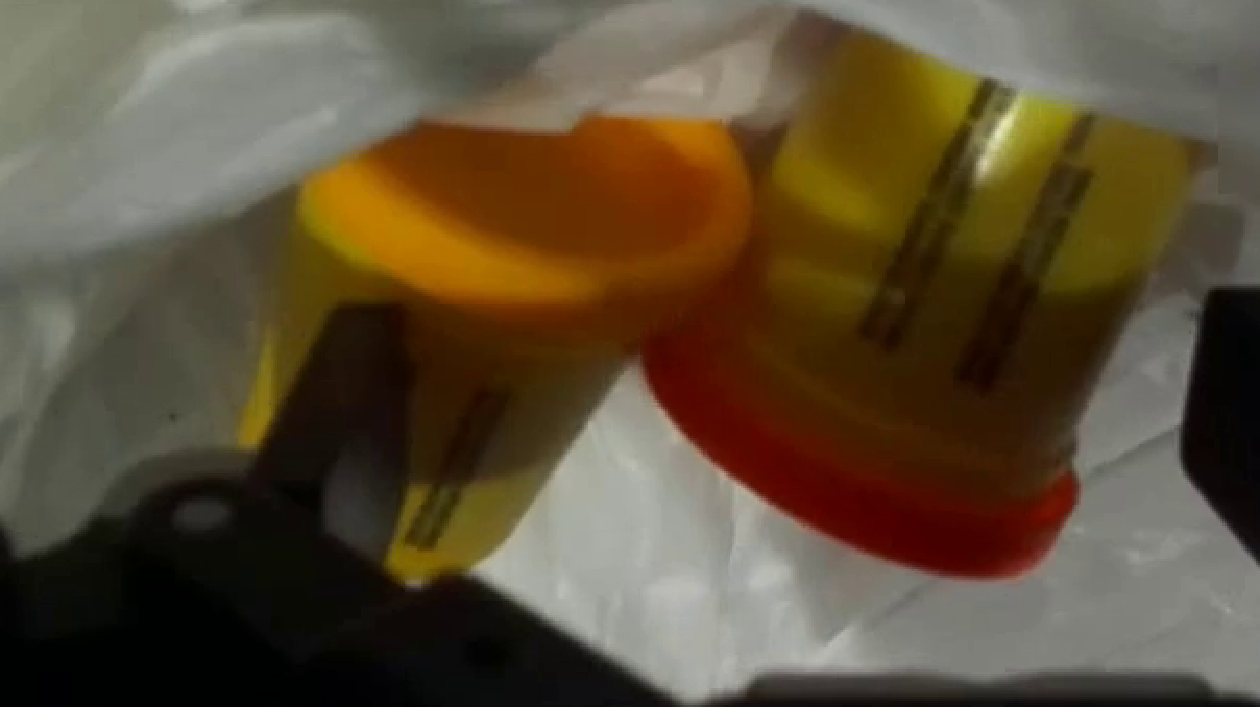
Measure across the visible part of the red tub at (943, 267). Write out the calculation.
Actual size ≈ 3.7 cm
Edge pixels: (754, 242), (1101, 375)
Size in pixels = √((1101 − 754)² + (375 − 242)²) = 372 px
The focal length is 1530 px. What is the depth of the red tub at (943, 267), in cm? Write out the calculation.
Distance = focal length × actual size ÷ size in pixels = 1530 × 3.7 ÷ 372 = 15.2 cm
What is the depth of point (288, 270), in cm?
15.9
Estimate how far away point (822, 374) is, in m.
0.154
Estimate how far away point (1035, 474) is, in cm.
15.6
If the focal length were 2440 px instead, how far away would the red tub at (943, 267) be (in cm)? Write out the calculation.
Distance = focal length × actual size ÷ size in pixels = 2440 × 3.7 ÷ 372 = 24.3 cm
